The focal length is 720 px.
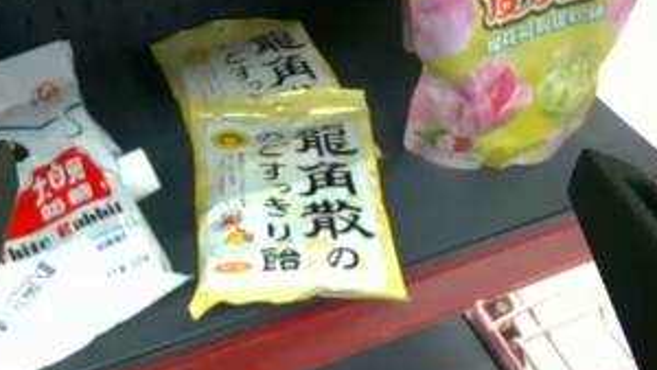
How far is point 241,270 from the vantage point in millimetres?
435

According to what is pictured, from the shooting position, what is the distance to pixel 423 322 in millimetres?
493

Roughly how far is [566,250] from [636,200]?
44.0cm

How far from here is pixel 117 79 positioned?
22.95 inches

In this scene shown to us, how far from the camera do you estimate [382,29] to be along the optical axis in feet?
2.154

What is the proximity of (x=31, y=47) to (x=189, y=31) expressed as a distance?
133 millimetres

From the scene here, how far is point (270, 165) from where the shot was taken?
1.634 feet

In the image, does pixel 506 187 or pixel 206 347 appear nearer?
pixel 206 347

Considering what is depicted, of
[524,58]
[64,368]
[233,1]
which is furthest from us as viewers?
[233,1]

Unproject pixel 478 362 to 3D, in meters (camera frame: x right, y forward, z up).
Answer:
(0.179, 0.899, -0.218)

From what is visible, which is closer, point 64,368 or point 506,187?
point 64,368

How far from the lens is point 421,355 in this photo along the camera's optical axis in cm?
89.7

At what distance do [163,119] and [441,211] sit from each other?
0.222 meters

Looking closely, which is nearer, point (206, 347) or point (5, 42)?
point (206, 347)

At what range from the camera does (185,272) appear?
44.9 cm

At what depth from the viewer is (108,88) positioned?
573mm

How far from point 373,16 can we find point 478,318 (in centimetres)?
43.5

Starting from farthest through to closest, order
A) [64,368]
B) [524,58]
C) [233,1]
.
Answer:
[233,1]
[524,58]
[64,368]

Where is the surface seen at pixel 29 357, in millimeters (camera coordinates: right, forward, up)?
(-174, 398, -101)

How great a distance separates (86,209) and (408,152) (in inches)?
9.66

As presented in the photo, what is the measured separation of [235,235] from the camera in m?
0.451

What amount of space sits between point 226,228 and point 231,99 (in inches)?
5.40

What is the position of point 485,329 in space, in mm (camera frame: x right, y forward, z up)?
(190, 915, -181)
